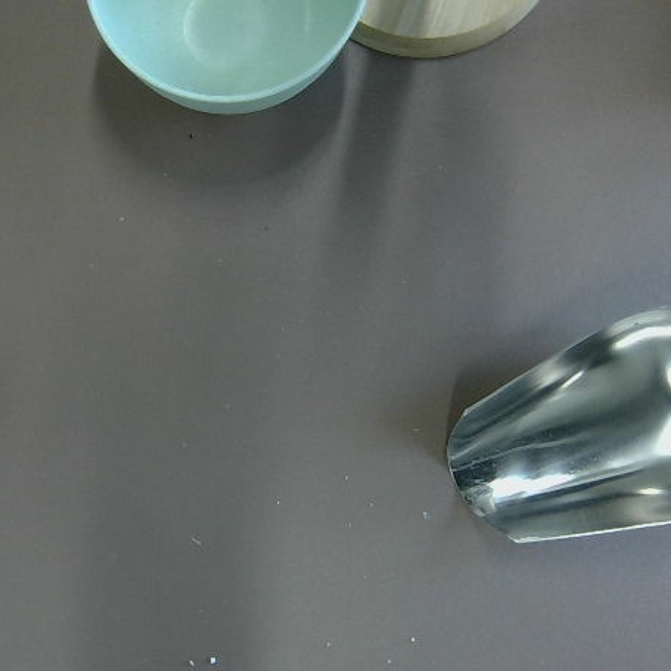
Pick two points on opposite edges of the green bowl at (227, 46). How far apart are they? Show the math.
True span ≈ 10.2 cm
Opposite edges: (115, 57), (336, 57)
Span in pixels = 336 - 115 = 221 px
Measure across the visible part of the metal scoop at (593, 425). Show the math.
True span ≈ 9.5 cm
Opposite edges: (581, 340), (608, 531)
Span in pixels = √((608 - 581)² + (531 - 340)²) = 193 px
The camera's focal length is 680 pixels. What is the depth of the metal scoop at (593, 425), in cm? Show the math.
Distance = focal length × true span / span in pixels = 680 × 9.5 / 193 = 33.5 cm
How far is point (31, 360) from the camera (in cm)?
36.5
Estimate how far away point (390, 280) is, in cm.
36.1
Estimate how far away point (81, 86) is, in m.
0.37
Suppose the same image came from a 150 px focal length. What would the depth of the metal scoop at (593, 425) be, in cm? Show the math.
Distance = focal length × true span / span in pixels = 150 × 9.5 / 193 = 7.4 cm
